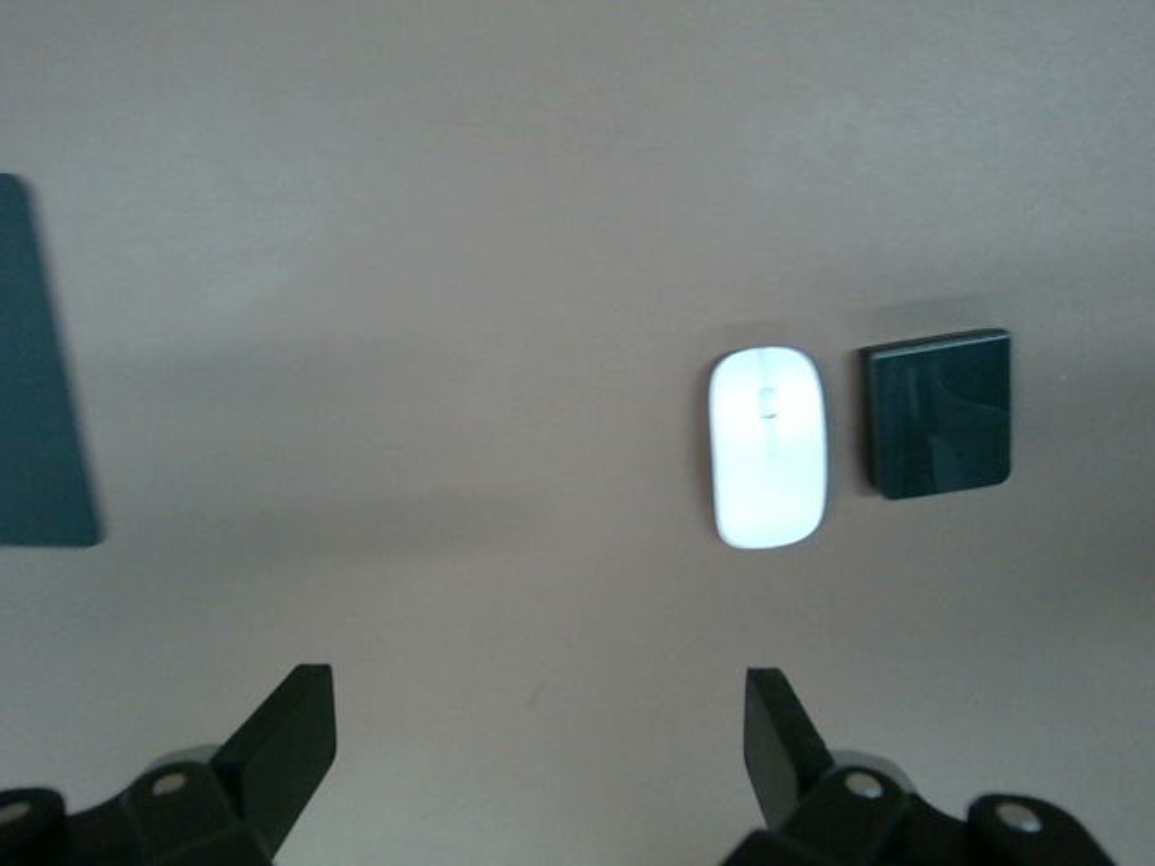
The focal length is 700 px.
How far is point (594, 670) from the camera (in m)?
0.427
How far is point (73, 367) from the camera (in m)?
0.381
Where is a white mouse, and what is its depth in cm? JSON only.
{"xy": [767, 414], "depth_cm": 35.8}
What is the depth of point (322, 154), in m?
0.349
